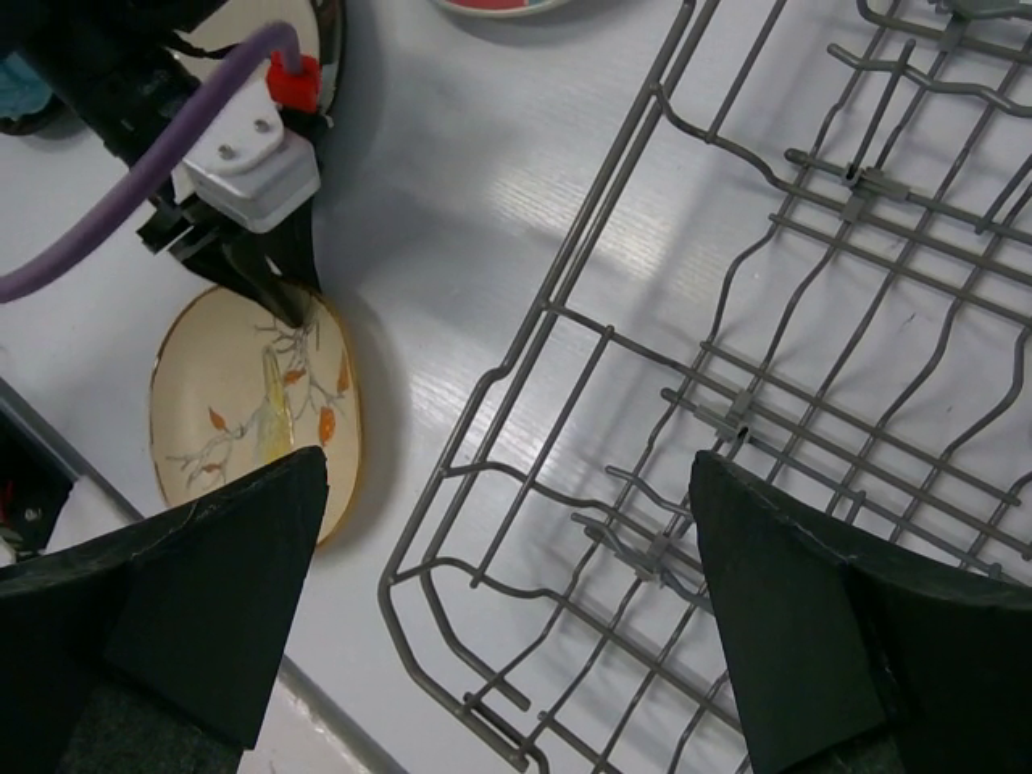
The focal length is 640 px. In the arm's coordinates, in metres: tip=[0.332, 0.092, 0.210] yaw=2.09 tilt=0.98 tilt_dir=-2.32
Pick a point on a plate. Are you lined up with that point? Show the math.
Plate: pixel (249, 391)
Going straight down, the gripper lands at: (677, 435)
Offset right in the picture ≈ -0.302 m
Offset up in the picture ≈ 0.028 m
Picture right, in the arm's axes = (cos(yaw), sin(yaw)) = (cos(2.09), sin(2.09)) = (-0.496, 0.868)
Picture up, in the arm's axes = (-sin(yaw), cos(yaw)) = (-0.868, -0.496)
Move = offset right · picture right + offset up · picture up = -0.302 · (-0.496, 0.868) + 0.028 · (-0.868, -0.496) = (0.125, -0.276) m
Goal = tip + move = (0.332, 0.092) + (0.125, -0.276) = (0.457, -0.184) m
Length of the move = √(0.125² + (-0.276)²) = 0.303 m
Lined up (within 0.02 m)? 0.303 ≥ 0.02, so no
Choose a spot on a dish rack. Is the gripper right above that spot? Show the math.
Dish rack: pixel (855, 370)
Going straight down, the gripper lands at: (677, 435)
Offset right in the picture ≈ 0.083 m
Offset up in the picture ≈ 0.031 m
Picture right, in the arm's axes = (cos(yaw), sin(yaw)) = (cos(2.09), sin(2.09)) = (-0.496, 0.868)
Picture up, in the arm's axes = (-sin(yaw), cos(yaw)) = (-0.868, -0.496)
Move = offset right · picture right + offset up · picture up = 0.083 · (-0.496, 0.868) + 0.031 · (-0.868, -0.496) = (-0.068, 0.057) m
Goal = tip + move = (0.332, 0.092) + (-0.068, 0.057) = (0.264, 0.149) m
Length of the move = √((-0.068)² + 0.057²) = 0.089 m
Lined up (within 0.02 m)? 0.089 ≥ 0.02, so no
